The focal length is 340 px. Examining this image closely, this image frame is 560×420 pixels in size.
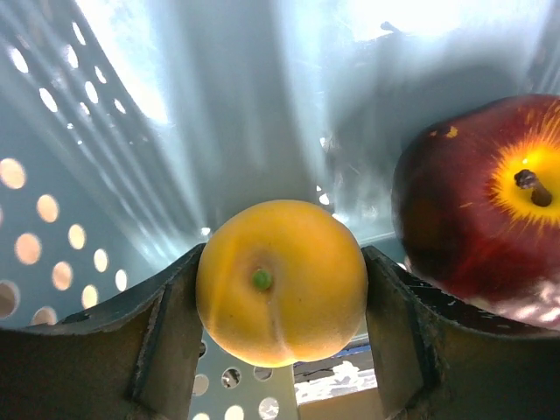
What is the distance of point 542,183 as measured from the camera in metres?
0.092

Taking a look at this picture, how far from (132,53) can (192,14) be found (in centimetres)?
2.1

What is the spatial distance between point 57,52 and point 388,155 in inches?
4.63

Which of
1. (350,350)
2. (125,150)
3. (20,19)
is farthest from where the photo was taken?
(350,350)

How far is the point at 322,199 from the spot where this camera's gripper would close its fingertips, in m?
0.030

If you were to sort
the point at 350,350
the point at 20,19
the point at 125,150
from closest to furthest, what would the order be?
the point at 20,19, the point at 125,150, the point at 350,350

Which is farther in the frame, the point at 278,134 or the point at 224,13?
the point at 278,134

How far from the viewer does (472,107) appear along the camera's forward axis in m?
0.129

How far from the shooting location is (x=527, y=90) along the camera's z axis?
0.126 m

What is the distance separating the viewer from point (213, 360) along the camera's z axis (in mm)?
154

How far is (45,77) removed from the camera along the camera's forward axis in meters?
0.098

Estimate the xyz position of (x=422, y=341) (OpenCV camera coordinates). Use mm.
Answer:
(32, 30, 79)

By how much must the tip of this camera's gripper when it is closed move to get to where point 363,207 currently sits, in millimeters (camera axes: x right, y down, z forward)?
(37, -20, 13)

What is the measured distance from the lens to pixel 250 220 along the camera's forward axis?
117mm

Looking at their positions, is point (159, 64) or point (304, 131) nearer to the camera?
point (159, 64)

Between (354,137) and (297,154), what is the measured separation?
0.023 metres

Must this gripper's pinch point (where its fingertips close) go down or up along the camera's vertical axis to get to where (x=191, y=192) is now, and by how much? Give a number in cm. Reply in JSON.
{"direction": "up", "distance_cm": 2.7}

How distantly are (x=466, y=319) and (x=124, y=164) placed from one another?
0.385 feet

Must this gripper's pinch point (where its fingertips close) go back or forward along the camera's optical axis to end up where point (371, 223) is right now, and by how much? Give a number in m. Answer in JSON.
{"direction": "forward", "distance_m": 0.023}

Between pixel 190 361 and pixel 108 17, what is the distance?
10.6 cm

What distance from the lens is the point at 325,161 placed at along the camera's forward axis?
0.138m

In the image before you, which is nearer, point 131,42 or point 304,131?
point 131,42

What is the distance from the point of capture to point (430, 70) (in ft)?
0.379

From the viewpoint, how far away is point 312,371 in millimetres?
307

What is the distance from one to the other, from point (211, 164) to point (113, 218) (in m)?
0.049

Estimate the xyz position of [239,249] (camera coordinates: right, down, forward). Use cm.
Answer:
(-1.5, 1.3, 11.3)

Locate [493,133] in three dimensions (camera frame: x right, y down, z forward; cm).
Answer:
(6.0, -2.2, 9.6)
